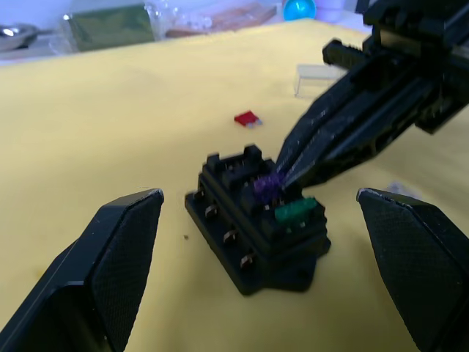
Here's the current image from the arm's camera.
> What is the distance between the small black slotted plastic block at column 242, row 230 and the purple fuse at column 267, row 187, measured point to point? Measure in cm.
~2.4 centimeters
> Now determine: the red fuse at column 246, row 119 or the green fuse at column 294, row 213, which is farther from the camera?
the red fuse
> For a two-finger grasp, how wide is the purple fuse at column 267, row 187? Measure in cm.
~1.3 centimeters
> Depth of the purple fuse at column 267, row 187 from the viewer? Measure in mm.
~126 millimeters
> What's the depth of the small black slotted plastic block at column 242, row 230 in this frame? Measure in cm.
~13.2 centimeters
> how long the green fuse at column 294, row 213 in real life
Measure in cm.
~1.8 centimeters
